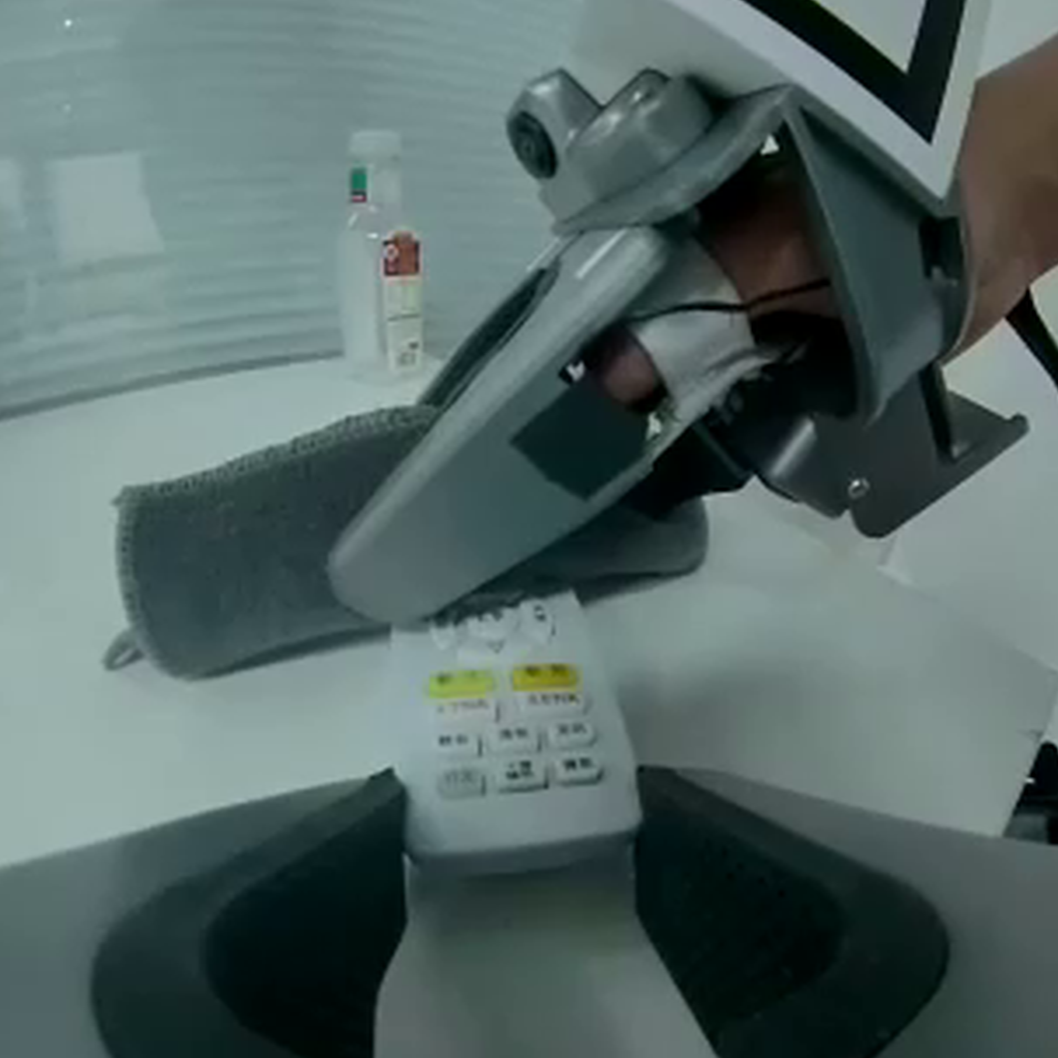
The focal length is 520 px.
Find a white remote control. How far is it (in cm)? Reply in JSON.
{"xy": [515, 735], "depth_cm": 10.1}
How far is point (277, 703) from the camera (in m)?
0.140
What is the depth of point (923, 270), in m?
0.072
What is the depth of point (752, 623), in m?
0.193
